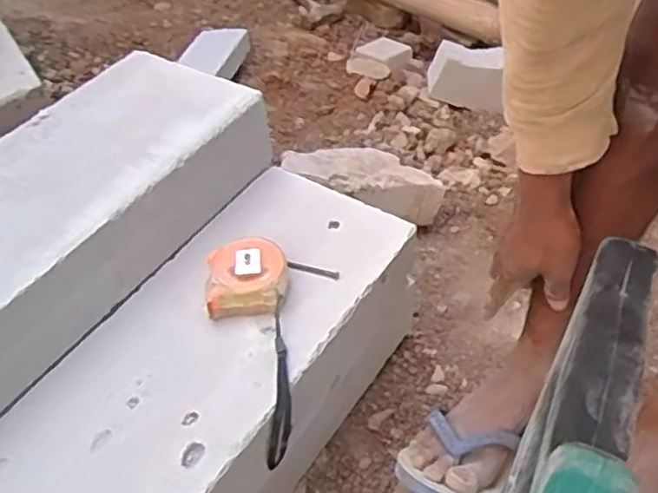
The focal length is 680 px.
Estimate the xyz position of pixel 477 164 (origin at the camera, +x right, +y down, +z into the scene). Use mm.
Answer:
(280, -154, 1280)

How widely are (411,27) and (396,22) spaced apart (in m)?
0.055

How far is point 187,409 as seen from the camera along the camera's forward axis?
60.4 cm

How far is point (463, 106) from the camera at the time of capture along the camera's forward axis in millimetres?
1408

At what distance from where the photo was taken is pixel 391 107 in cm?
141.4

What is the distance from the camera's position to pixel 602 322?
0.223m

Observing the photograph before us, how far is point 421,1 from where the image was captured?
1607 mm

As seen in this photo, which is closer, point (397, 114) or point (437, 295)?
point (437, 295)

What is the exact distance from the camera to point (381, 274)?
2.308 ft

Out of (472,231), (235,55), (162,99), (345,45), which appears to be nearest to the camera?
(162,99)

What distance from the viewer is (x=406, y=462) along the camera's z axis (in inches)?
26.75

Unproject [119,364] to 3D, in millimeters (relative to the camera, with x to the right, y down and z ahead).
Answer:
(-197, 112, 641)

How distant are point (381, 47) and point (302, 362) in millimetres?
1085

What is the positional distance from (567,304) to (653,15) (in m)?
0.277

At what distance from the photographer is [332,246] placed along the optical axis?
72.9cm

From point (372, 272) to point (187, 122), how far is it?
0.827ft

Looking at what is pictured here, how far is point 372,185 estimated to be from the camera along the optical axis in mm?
1029

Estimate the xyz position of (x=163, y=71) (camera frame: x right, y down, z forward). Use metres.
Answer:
(-0.189, -0.200, 0.777)

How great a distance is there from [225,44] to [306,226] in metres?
0.752

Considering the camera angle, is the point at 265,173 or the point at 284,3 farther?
the point at 284,3

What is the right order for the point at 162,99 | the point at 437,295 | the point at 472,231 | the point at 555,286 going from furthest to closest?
the point at 472,231, the point at 437,295, the point at 162,99, the point at 555,286

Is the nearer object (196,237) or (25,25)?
(196,237)

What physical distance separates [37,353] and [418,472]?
37.2 centimetres
